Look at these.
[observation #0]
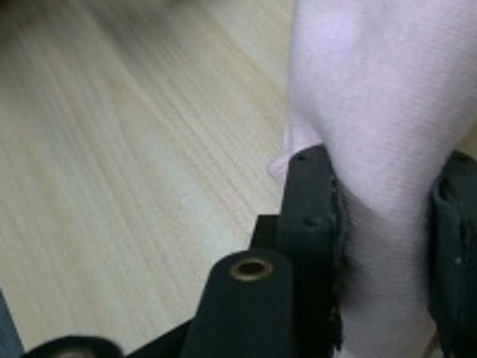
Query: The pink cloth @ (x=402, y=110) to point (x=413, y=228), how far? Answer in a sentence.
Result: The distance is about 19 millimetres.
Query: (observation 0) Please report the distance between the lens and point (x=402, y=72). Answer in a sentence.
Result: It's 75 millimetres away.
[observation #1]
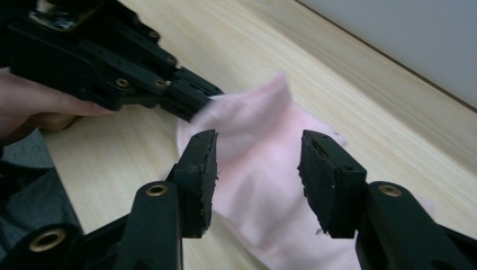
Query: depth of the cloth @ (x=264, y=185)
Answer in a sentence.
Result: That's 159 millimetres.
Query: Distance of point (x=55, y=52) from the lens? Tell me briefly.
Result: 114 millimetres or so.
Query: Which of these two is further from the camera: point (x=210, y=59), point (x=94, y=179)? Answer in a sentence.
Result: Point (x=210, y=59) is more distant.
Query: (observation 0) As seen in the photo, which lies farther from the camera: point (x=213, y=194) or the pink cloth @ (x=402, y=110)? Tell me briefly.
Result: Looks like point (x=213, y=194).
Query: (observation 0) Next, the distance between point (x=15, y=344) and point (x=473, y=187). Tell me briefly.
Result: Around 218 millimetres.
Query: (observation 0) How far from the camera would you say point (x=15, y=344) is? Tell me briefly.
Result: About 239 millimetres.
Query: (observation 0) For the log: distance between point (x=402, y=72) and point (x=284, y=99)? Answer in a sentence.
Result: My estimate is 68 millimetres.
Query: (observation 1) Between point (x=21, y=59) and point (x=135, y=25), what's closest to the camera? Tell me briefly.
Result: Point (x=21, y=59), I think.
